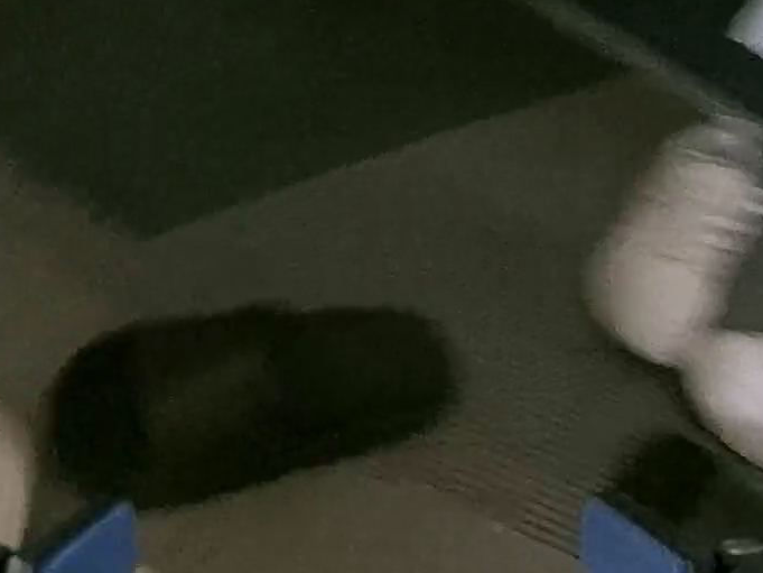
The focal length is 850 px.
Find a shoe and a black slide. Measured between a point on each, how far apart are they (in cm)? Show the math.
Shoe: pixel (660, 274), depth ~ 67.3 cm
Black slide: pixel (180, 409), depth ~ 54.6 cm
Offset across the image ~ 38.2 cm
Depth offset = 67.3 - 54.6 = 12.7 cm
Straight-line distance = sqrt(offset across the image**2 + depth offset**2) = sqrt(38.2**2 + 12.7**2) = 40.3 cm
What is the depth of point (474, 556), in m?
0.536
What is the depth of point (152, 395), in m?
0.547
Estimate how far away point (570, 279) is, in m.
0.707
